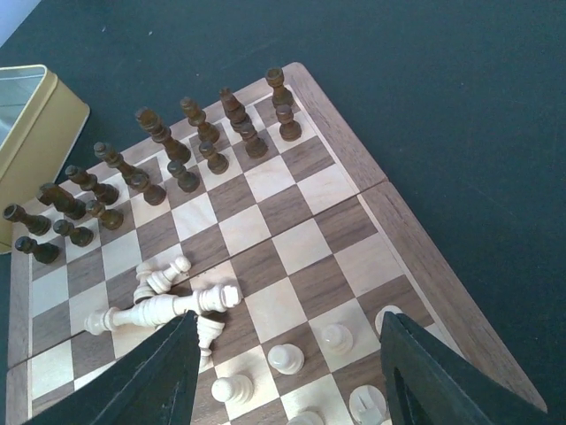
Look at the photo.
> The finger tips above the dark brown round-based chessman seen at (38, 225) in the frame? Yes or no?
no
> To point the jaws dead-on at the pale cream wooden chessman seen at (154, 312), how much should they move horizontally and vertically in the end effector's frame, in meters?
left: 0.079 meters, down: 0.072 meters
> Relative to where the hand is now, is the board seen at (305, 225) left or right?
right
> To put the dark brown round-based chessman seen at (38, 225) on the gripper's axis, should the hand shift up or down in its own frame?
down
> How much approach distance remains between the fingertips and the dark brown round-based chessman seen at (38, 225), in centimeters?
17.0 centimeters
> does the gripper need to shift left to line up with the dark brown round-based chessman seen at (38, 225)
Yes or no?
yes
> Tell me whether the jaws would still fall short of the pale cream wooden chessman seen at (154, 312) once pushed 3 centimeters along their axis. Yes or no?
yes
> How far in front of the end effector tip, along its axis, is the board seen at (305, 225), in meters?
0.128 meters
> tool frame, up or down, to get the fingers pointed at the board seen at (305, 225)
down
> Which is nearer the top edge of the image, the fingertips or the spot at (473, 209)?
the spot at (473, 209)
